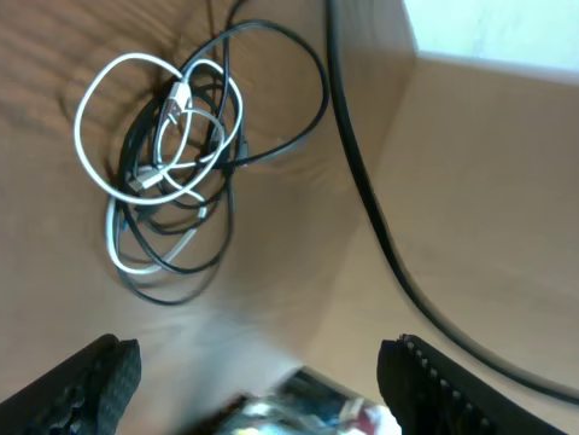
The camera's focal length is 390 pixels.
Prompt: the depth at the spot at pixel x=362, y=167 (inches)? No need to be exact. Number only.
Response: 33

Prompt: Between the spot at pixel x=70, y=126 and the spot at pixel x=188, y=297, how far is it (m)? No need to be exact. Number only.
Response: 0.24

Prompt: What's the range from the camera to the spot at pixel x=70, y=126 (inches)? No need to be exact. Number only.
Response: 9

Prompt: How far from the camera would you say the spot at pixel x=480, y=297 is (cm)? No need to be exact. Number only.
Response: 87

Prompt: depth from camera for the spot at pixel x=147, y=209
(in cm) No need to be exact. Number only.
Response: 31

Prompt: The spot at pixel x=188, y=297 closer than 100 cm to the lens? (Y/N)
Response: Y

